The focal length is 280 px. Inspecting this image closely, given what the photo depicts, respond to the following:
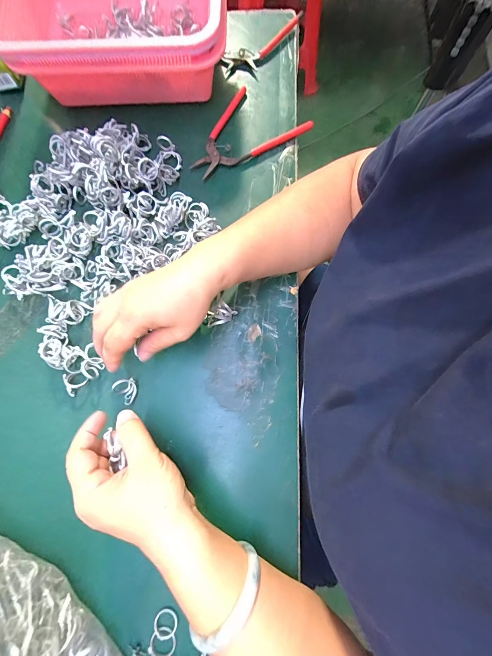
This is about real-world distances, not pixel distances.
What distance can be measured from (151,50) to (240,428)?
1.356ft

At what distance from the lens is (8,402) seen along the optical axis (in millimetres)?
307

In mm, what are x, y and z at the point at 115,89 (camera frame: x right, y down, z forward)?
(-167, -306, 364)

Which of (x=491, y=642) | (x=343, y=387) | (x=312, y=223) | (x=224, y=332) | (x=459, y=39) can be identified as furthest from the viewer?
(x=459, y=39)

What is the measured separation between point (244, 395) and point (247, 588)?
14.9 cm

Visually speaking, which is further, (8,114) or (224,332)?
(8,114)

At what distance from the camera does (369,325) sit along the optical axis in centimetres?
19.1

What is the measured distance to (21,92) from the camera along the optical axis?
0.404 metres

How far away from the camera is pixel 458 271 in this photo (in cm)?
15.4

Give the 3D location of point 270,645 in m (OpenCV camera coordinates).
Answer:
(0.018, 0.223, 0.199)

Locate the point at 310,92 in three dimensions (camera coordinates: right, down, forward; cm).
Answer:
(27.7, -101.5, 122.2)

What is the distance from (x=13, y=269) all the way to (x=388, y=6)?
5.980 ft

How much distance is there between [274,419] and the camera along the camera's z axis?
0.292m

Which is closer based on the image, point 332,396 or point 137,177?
point 332,396

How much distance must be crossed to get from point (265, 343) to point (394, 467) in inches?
7.08

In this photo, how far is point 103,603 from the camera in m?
0.258

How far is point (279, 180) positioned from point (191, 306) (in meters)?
0.226

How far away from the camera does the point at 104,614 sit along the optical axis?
0.256 meters

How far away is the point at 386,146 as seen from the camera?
0.218m

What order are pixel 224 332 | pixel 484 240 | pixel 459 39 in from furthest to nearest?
pixel 459 39
pixel 224 332
pixel 484 240

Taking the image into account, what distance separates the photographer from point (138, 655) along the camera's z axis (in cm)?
24.6

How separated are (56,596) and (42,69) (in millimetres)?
547

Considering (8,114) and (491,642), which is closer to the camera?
(491,642)
